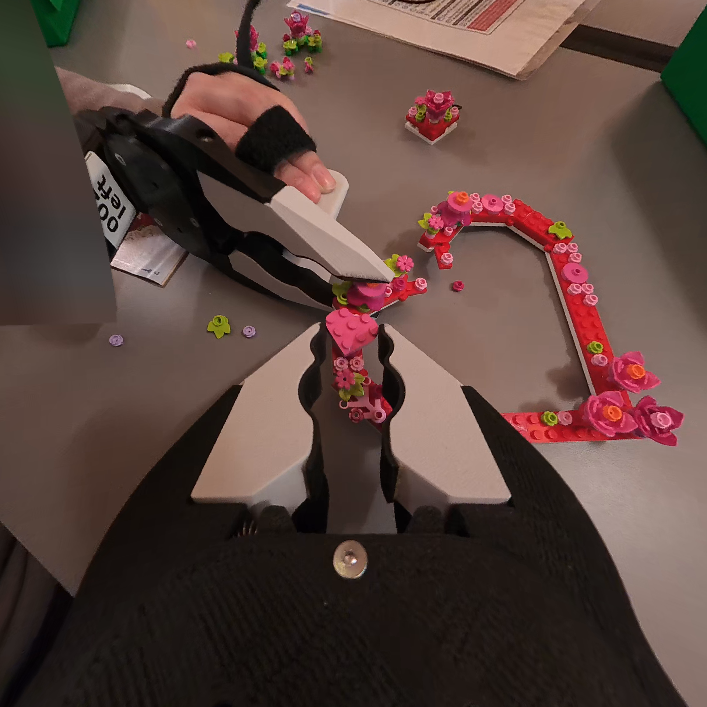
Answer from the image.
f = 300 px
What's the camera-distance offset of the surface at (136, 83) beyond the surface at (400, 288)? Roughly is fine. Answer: 0.13 metres.
